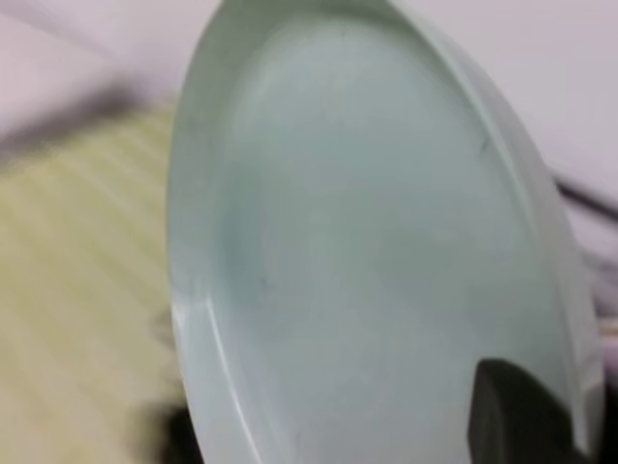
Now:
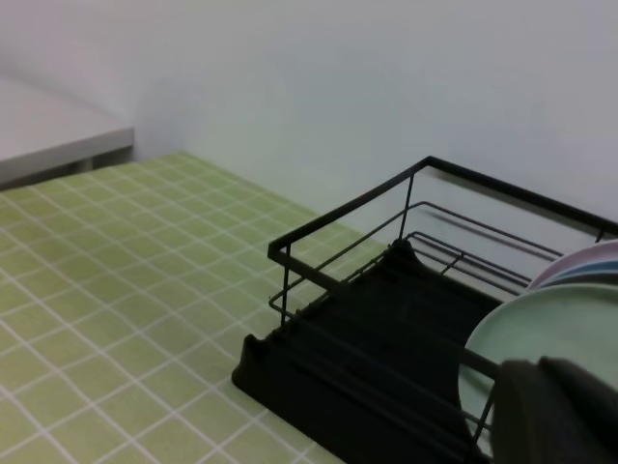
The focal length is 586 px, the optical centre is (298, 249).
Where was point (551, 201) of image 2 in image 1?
[601, 201]
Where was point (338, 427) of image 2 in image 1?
out of view
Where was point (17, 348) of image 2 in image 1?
out of view
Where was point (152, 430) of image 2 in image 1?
out of view
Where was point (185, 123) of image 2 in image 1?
[174, 66]
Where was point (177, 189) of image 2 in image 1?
[162, 160]
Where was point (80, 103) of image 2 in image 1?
[68, 37]
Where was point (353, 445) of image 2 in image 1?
out of view
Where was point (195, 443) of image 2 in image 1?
out of view
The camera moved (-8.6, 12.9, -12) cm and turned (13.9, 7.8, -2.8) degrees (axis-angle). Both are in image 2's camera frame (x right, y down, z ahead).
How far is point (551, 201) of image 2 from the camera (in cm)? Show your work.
Match in image 1: (601, 201)
Lens distortion: small
Corrected for the turn = (601, 201) rotated by (-13.9, -7.8, 2.8) degrees = (507, 355)
Shift in y = 355 − 201 = 154 px
Pixels from centre = 355 − 249 = 106 px
Depth = (focal length × move down − pixels from centre × move ahead) / shift = (586 × 12.9 − 106 × (-12)) / 154 = (7559.4 − (-1272)) / 154 = 8831.4 / 154 = 57.3 cm
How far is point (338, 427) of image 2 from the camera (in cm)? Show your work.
Match in image 1: out of view, so can't triangulate
Depth by eye ≈ 43.8 cm
